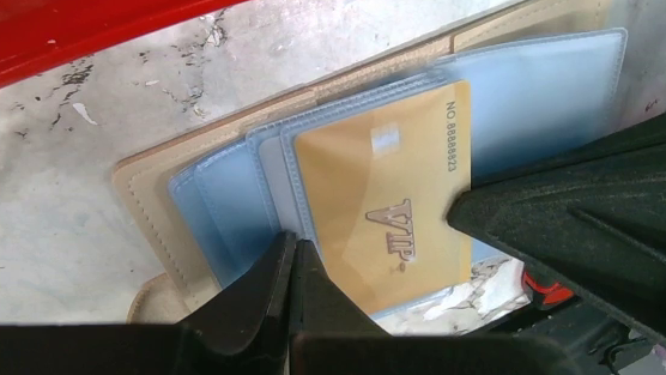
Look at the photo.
- Estimate the camera's range to the gold card. Measure in cm. Just the number.
= 14.3
- Not the length, the width: how wide is the gold card? Measure in cm. Just the number.
= 5.4
